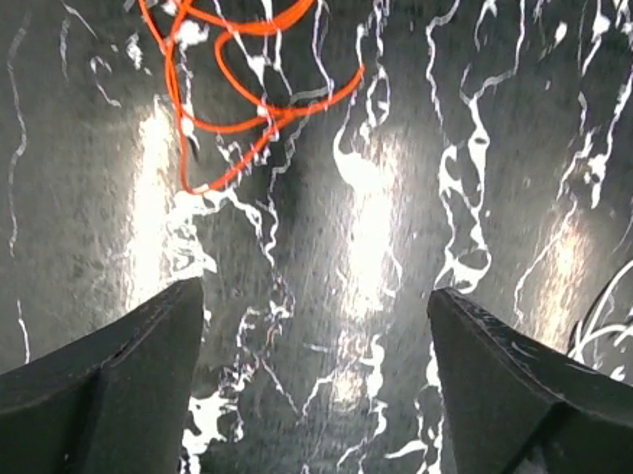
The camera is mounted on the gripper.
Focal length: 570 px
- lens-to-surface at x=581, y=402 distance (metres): 0.074
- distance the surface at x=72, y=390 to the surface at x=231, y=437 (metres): 0.248
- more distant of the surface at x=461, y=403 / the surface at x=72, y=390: surface at x=461, y=403
